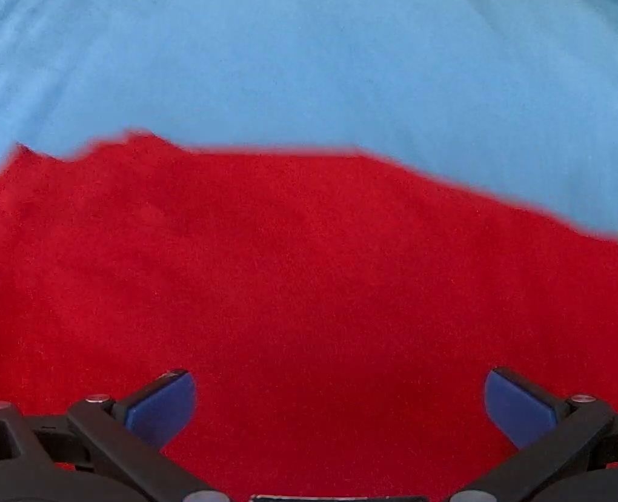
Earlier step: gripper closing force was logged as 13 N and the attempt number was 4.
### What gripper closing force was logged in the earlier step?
The logged gripper closing force was 13 N.

### What's the depth of the point at x=249, y=298 in this frame?
It's roughly 20.2cm from the lens.

### What's the spatial distance between the point at x=249, y=298 and the blue bed sheet at x=346, y=49?
Around 22.7cm.

### depth from camera for the spot at pixel x=375, y=19
Maybe 36.2cm.

### Measure the straight-line distance from the spot at pixel x=529, y=81 to the spot at pixel x=136, y=85.
Roughly 30.3cm in a straight line.

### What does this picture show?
A red piece of fabric lies on a light blue cloth surface, with the two blue-tipped fingers of a gripper at the bottom of the view.

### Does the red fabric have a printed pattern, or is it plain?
Plain solid red

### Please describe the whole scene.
The camera looks down on a large piece of red fabric that fills the lower part of the view, with light blue cloth above it. The open gripper's dark fingers with blue pads reach in from the bottom left and bottom right corners, with nothing held between them.

